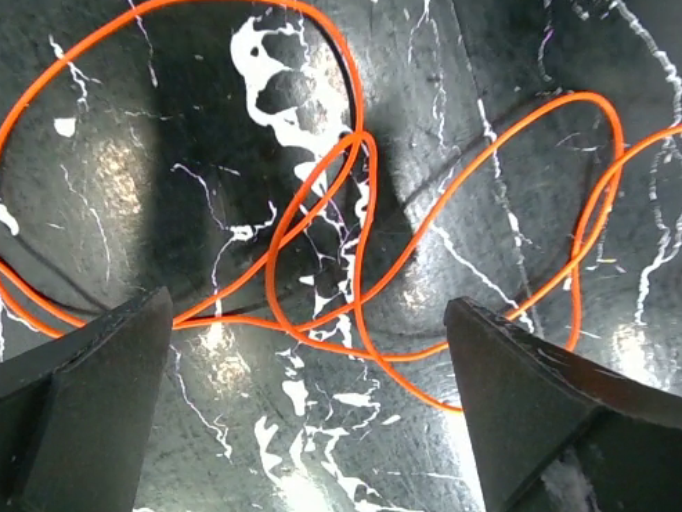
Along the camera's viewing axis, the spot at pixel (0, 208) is 15.1cm out.
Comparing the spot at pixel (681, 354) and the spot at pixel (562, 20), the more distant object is the spot at pixel (681, 354).
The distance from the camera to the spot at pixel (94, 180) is 15.2cm.
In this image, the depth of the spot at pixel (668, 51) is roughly 16.3cm.
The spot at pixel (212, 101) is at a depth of 14.9cm.
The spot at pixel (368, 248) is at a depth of 17.1cm.
